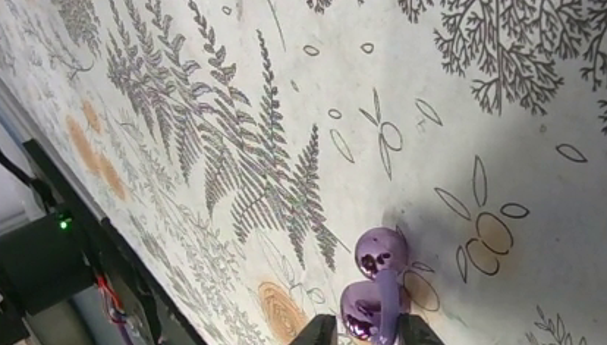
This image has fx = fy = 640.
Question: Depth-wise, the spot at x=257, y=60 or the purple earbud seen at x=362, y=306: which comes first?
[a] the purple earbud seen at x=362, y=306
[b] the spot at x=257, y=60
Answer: a

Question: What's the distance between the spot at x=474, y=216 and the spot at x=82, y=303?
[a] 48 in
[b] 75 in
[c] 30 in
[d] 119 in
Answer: c

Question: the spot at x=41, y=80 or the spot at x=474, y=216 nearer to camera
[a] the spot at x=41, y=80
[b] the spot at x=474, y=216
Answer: b

